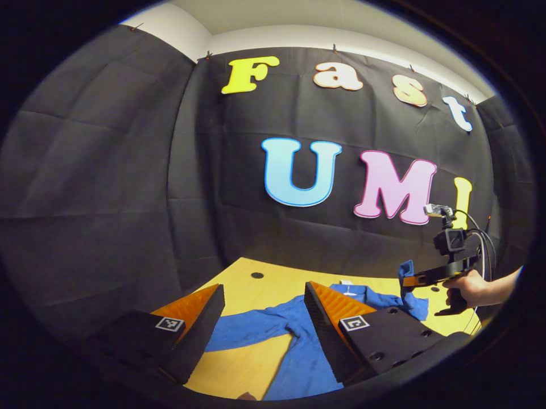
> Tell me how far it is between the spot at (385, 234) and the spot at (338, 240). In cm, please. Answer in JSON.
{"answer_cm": 20.0}
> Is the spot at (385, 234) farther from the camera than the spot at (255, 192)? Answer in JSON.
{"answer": false}
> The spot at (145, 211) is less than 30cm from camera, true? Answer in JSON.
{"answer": false}
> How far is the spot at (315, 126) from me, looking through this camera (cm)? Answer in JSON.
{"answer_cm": 63.6}
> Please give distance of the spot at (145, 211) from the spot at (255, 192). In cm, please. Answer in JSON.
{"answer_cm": 49.8}
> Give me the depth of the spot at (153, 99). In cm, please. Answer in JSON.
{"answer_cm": 58.4}
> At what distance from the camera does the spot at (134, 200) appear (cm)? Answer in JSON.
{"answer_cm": 60.9}
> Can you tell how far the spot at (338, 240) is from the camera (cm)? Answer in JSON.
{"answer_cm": 69.4}
